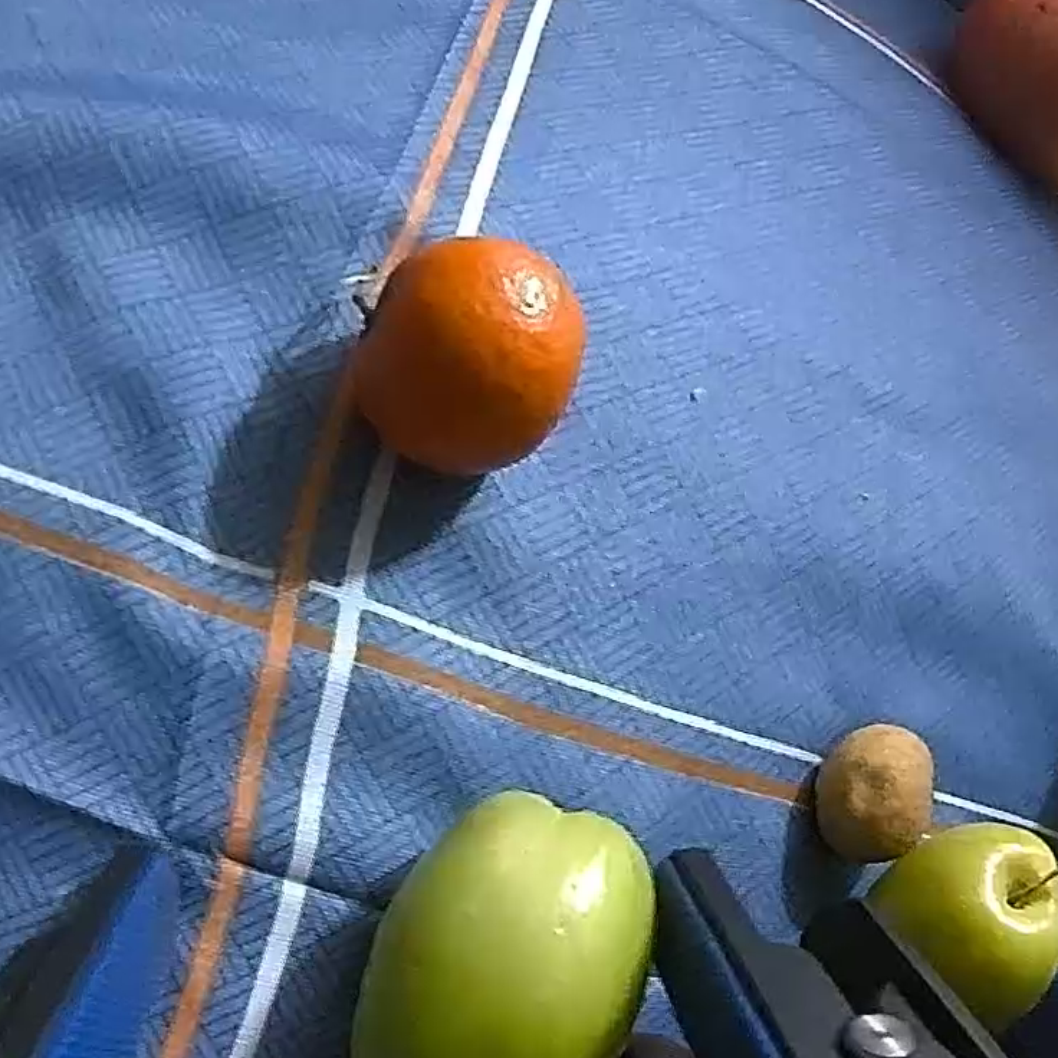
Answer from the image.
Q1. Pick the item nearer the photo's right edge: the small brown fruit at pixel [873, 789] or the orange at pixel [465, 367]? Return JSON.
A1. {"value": "the small brown fruit"}

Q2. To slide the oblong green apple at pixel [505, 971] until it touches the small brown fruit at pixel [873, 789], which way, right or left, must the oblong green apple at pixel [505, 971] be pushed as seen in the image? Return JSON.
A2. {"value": "right"}

